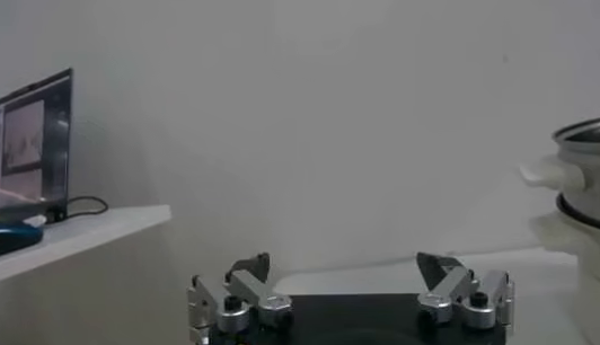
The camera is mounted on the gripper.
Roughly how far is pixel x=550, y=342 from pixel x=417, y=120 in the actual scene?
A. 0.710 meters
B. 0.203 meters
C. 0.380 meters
C.
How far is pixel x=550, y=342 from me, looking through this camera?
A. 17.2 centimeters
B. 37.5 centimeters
B.
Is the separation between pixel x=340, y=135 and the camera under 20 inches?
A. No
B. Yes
A.
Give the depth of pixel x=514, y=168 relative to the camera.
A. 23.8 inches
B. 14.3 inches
A.
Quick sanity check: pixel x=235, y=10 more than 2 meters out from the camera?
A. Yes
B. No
B.
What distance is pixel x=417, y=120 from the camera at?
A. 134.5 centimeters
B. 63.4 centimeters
B.
